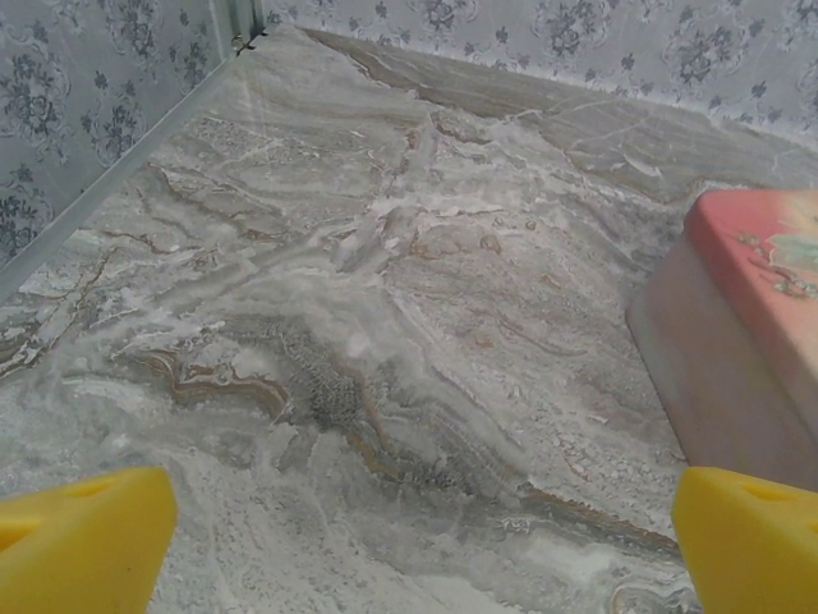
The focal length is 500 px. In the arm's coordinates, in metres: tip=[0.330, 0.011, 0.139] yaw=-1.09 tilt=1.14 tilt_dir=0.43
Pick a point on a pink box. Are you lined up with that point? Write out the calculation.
Pink box: pixel (722, 320)
Spot straight below the gripper: (387, 610)
Offset right in the picture ≈ 0.133 m
Offset up in the picture ≈ 0.097 m
Picture right, in the arm's axes = (cos(yaw), sin(yaw)) = (cos(-1.09), sin(-1.09)) = (0.462, -0.887)
Picture up, in the arm's axes = (-sin(yaw), cos(yaw)) = (0.887, 0.462)
Move = offset right × picture right + offset up × picture up = 0.133 × (0.462, -0.887) + 0.097 × (0.887, 0.462) = (0.147, -0.073) m
Target = tip + move = (0.330, 0.011) + (0.147, -0.073) = (0.477, -0.062) m
Length of the move = √(0.147² + (-0.073)²) = 0.164 m
Lined up (within 0.02 m)? 0.164 ≥ 0.02, so no
